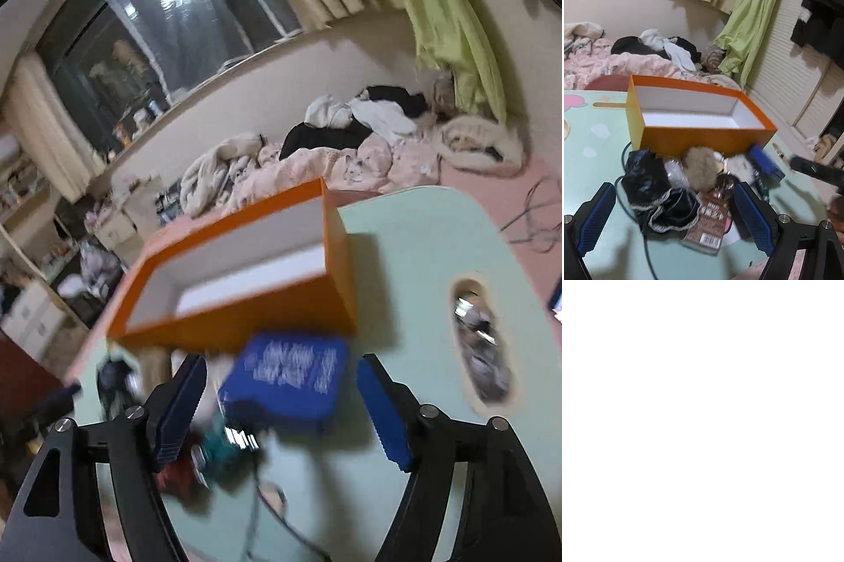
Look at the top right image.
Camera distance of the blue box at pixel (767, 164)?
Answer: About 245 millimeters
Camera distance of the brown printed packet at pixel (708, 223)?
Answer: About 159 millimeters
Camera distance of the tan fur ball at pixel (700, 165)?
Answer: About 189 millimeters
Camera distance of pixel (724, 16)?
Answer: About 1237 millimeters
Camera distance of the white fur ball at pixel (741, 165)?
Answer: About 235 millimeters
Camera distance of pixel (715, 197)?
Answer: About 187 millimeters
